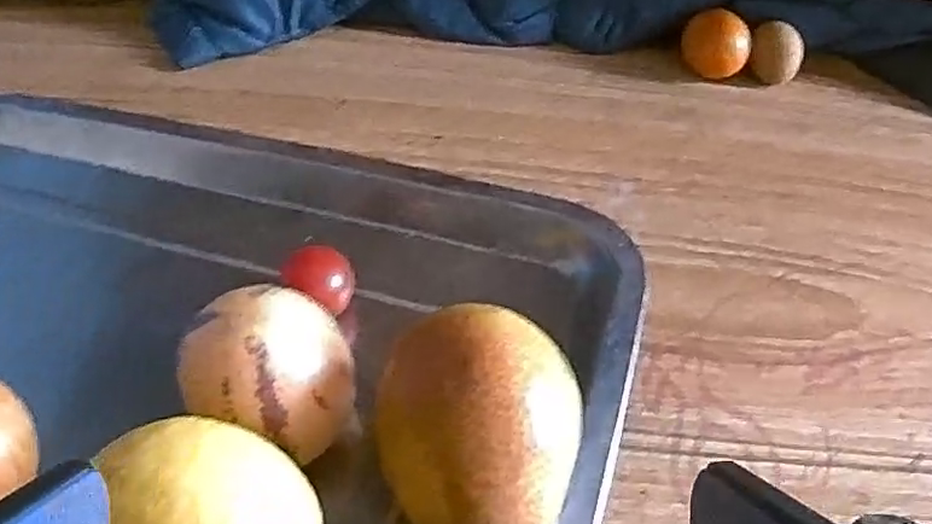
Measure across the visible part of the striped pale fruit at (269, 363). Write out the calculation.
Actual size ≈ 5.1 cm
Endpoints: (189, 328), (355, 402)
Size in the image = √((355 − 189)² + (402 − 328)²) = 182 px
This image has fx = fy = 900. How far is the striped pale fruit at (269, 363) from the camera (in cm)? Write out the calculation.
Depth = focal length × actual size ÷ size in the image = 900 × 5.1 ÷ 182 = 25.2 cm
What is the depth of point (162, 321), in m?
0.300
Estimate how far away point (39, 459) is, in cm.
25.8
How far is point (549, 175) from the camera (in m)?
0.355
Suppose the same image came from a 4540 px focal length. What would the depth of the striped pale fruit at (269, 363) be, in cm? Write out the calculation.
Depth = focal length × actual size ÷ size in the image = 4540 × 5.1 ÷ 182 = 127.2 cm
